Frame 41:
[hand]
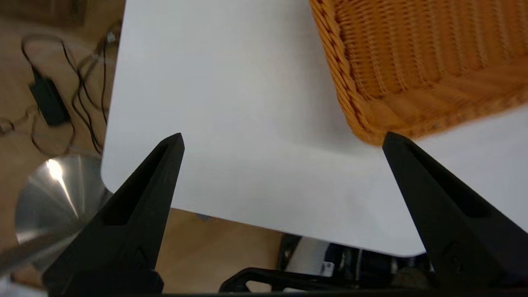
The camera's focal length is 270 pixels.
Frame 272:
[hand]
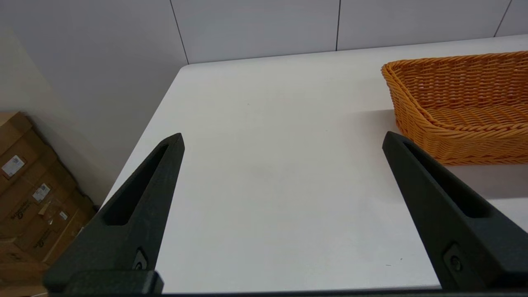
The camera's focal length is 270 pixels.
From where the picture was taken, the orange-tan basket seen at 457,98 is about 453 millimeters away.
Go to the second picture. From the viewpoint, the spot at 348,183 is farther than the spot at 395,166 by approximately 250 millimeters.
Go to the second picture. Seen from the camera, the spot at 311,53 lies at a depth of 693 millimeters.
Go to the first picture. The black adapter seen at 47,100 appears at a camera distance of 1060 millimeters.
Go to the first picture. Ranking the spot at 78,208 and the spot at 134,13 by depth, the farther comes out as the spot at 78,208.
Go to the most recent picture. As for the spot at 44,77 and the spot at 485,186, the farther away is the spot at 44,77.
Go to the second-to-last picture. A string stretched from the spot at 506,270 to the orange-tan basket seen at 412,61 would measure 300 millimeters.
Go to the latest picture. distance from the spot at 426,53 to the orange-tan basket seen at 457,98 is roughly 242 millimeters
